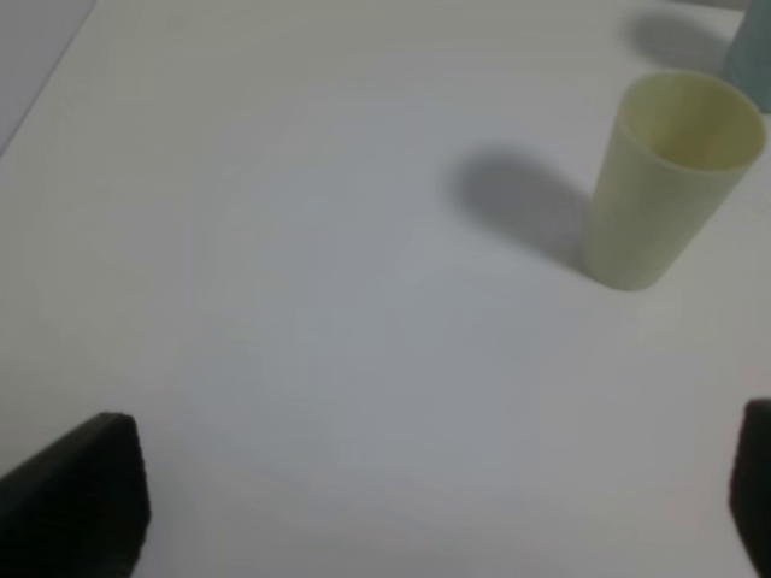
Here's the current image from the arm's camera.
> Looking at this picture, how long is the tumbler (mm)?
115 millimetres.
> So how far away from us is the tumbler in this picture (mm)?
316 millimetres.
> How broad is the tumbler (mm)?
56 millimetres.
